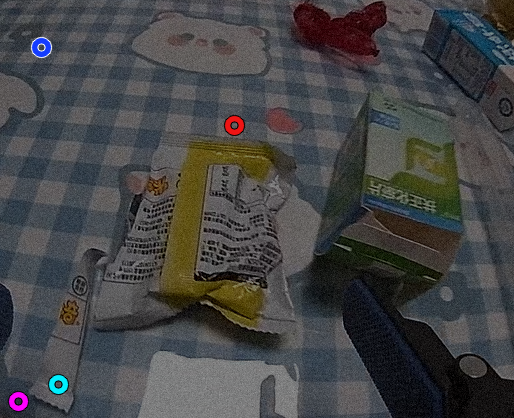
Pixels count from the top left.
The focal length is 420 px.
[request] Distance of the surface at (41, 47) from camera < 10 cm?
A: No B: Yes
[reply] A
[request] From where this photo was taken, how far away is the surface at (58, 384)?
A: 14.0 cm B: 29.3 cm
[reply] A
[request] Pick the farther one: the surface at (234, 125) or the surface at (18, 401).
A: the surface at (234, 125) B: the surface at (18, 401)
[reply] A
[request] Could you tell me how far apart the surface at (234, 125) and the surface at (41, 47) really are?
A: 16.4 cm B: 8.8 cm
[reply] A
